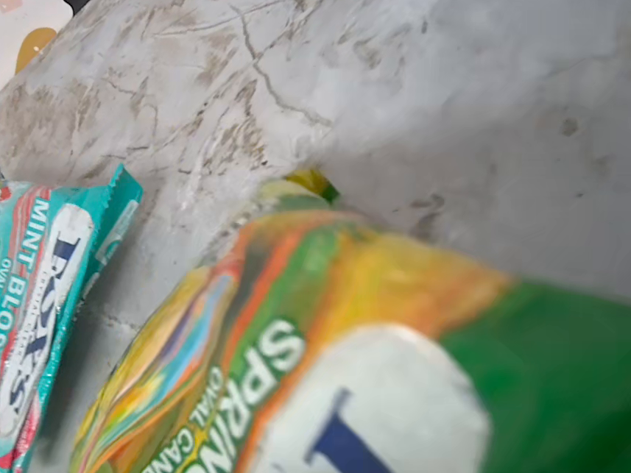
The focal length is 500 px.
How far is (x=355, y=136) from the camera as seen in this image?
190 millimetres

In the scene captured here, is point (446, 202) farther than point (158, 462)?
Yes

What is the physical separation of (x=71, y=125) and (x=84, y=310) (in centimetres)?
12.5

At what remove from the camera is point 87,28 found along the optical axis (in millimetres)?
320

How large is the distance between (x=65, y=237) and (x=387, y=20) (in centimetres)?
15.0

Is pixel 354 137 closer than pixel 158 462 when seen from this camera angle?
No

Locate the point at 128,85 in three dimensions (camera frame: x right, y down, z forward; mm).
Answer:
(-105, -79, 273)

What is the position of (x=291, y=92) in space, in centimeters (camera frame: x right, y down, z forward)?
(-1.2, -5.4, 21.3)

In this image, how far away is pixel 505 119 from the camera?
0.169 metres

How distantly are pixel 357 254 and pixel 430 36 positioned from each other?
0.407 feet

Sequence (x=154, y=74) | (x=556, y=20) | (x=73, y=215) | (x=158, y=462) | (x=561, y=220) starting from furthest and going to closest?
(x=154, y=74), (x=73, y=215), (x=556, y=20), (x=561, y=220), (x=158, y=462)

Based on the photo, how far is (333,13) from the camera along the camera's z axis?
22.1 centimetres

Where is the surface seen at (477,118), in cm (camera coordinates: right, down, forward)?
(4.7, -3.2, 17.3)

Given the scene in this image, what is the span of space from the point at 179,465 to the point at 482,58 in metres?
0.150

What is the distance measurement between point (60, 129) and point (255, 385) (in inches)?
10.48

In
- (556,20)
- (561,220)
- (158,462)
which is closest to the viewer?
(158,462)

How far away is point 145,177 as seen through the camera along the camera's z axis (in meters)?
0.234

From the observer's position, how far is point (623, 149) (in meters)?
0.151

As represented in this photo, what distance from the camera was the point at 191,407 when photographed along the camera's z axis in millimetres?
97

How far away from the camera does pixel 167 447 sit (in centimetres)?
9.6

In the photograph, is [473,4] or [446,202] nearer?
[446,202]

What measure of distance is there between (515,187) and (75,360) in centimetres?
18.2

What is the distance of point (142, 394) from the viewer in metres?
0.108
